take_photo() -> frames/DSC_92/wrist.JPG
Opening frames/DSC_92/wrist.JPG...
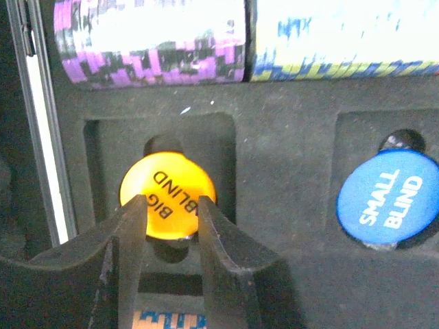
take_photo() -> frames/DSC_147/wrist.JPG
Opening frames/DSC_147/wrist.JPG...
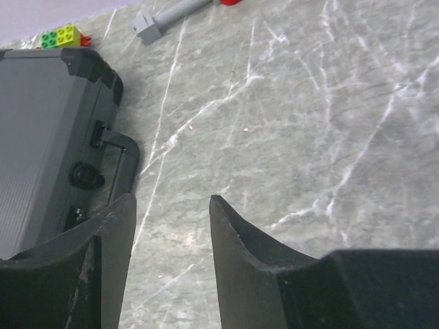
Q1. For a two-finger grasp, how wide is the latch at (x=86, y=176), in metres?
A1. 0.032 meters

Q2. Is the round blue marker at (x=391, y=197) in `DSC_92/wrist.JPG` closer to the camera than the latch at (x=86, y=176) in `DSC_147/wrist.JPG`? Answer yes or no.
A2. yes

